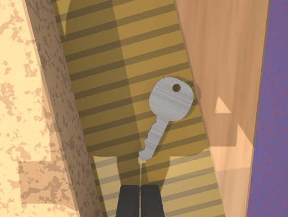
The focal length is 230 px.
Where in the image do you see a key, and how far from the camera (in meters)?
(165,110), 0.108 meters

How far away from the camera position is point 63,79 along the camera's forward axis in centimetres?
9.8

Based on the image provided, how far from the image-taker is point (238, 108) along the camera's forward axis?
113 millimetres

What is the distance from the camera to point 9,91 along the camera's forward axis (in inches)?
3.12

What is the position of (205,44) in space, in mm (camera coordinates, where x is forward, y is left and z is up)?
(108, -29, 31)

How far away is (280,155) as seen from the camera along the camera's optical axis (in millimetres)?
906

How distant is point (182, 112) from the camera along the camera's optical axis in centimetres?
10.8

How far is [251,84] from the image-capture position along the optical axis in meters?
0.112

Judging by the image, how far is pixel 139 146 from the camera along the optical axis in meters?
0.115

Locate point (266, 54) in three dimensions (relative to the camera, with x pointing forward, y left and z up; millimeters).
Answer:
(837, -455, 201)

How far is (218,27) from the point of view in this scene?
0.350ft
